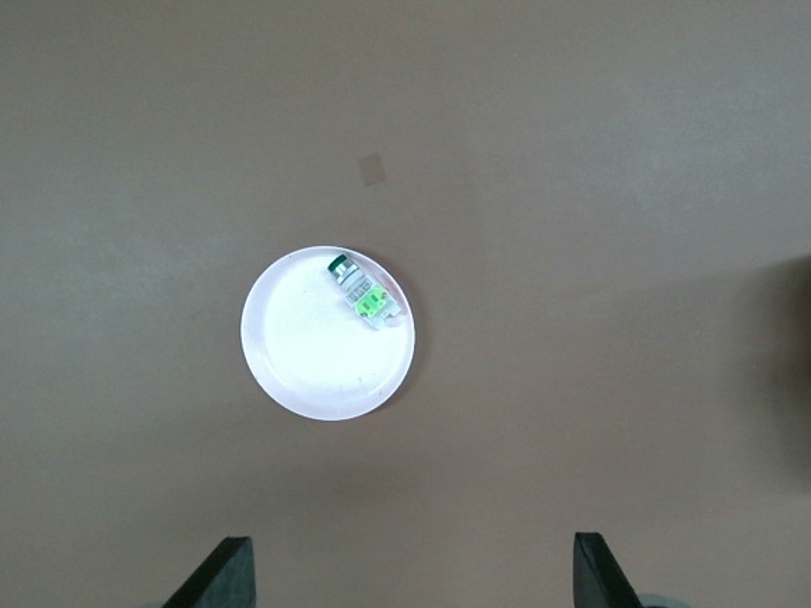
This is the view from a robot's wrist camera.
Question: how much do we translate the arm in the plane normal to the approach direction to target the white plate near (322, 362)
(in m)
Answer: Left by 0.131 metres / up by 0.002 metres.

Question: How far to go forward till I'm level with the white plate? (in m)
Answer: About 0.427 metres.

